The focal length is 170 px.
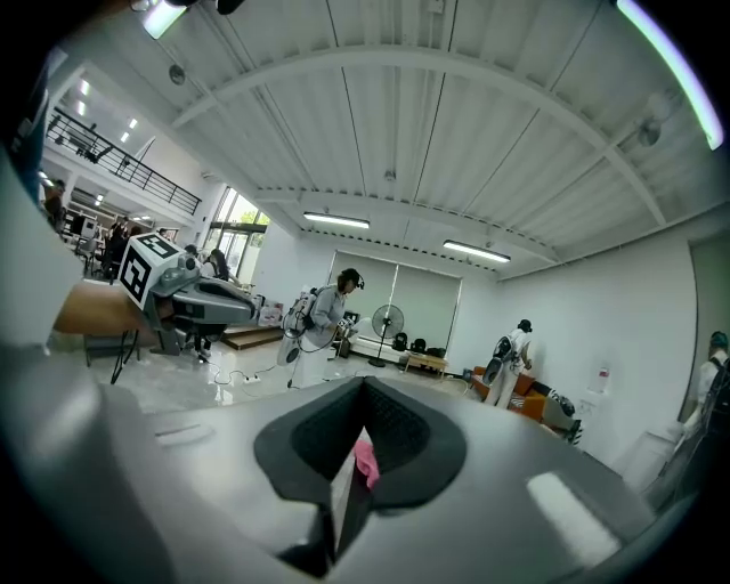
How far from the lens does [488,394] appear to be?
234.7 cm

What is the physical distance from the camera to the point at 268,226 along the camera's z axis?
16.162 feet

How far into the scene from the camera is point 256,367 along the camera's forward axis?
226.4cm

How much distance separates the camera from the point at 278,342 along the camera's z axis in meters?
3.695

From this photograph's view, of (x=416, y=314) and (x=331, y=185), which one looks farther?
(x=416, y=314)

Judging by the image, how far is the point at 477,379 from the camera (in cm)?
311.5

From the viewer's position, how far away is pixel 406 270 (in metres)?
4.527

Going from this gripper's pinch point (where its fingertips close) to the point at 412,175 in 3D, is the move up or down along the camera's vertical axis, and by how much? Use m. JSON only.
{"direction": "up", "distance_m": 1.454}

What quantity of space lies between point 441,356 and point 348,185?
4.429 meters

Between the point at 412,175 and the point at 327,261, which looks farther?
the point at 327,261

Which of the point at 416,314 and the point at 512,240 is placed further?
the point at 416,314

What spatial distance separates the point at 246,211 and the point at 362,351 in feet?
20.967

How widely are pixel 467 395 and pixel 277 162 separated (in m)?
5.303

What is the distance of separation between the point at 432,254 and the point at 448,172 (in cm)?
288.5

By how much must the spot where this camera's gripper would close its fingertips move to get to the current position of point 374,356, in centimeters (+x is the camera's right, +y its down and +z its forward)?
(30.3, 165.8, 421.9)

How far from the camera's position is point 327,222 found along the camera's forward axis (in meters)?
3.894

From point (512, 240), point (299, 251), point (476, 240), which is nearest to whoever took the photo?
point (512, 240)

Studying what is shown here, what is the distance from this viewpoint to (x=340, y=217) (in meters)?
2.766

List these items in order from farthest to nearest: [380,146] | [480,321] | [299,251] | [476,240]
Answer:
1. [299,251]
2. [480,321]
3. [476,240]
4. [380,146]

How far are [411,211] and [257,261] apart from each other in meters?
4.710

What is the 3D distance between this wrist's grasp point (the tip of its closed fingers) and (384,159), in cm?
222.7

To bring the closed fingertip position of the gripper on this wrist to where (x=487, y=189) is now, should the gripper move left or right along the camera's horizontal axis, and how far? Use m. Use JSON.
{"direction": "right", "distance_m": 1.478}

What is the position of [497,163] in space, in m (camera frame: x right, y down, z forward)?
(1.333, -1.261, 1.217)

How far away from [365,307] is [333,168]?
10.762 feet

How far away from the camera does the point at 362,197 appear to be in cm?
252.8

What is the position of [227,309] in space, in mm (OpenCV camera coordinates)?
(-174, 24, 188)

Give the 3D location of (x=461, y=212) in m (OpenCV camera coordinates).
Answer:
(1.453, -1.158, 2.234)
